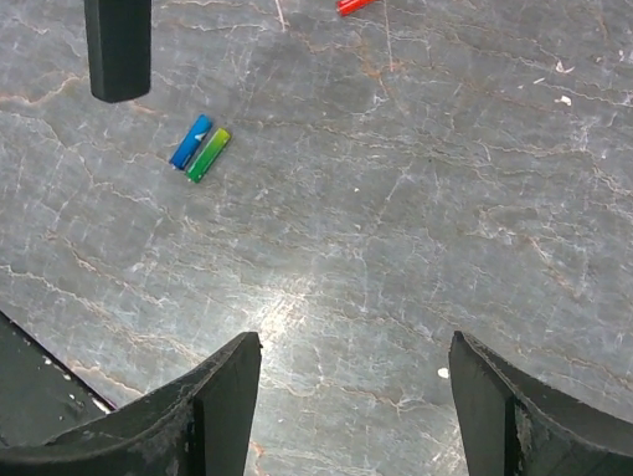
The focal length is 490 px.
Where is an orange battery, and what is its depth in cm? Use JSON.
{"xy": [346, 5], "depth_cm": 35.1}
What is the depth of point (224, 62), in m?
0.364
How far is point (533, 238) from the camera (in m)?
0.318
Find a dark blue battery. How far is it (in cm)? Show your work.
Pixel: (204, 123)
Edge pixels: (175, 167), (208, 117)
Span in the image = sqrt((208 - 175)**2 + (167 - 117)**2) = 60 px
Physical span ~ 4.3 cm
Distance from the camera = focal length * physical span / span in the image = 490 * 4.3 / 60 = 35.1 cm
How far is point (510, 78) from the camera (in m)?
0.337
